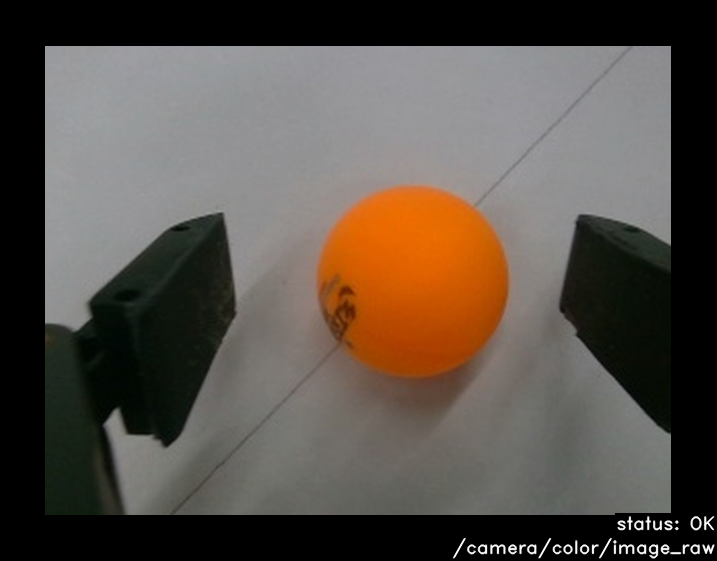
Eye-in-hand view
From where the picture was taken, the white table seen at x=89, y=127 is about 12.6 cm away.
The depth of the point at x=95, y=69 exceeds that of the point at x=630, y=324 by 5.6 cm.
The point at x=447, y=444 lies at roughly 10.3 cm from the camera.
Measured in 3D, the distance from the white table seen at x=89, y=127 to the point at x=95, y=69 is 2.0 cm.
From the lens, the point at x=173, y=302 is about 6.9 cm away.
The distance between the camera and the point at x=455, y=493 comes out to 10.0 cm.
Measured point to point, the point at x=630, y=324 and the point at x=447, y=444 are 4.9 cm apart.
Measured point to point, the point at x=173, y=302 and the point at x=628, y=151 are 13.0 cm apart.
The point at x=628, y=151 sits 12.8 cm from the camera.
